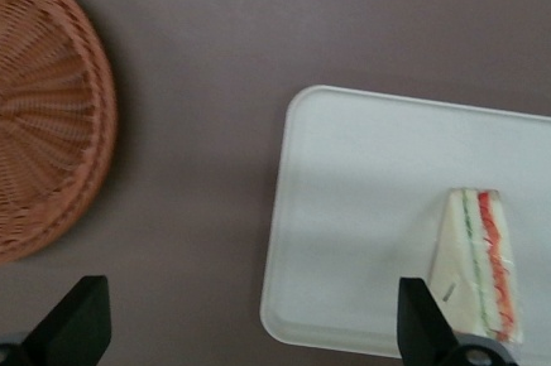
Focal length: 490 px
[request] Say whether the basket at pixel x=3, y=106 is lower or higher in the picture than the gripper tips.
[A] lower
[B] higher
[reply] [B]
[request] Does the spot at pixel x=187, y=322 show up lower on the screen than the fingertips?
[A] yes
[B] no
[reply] [A]
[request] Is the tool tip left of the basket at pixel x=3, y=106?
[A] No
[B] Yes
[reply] [A]
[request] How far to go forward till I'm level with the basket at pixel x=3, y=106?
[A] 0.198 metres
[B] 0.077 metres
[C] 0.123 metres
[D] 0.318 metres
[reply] [D]
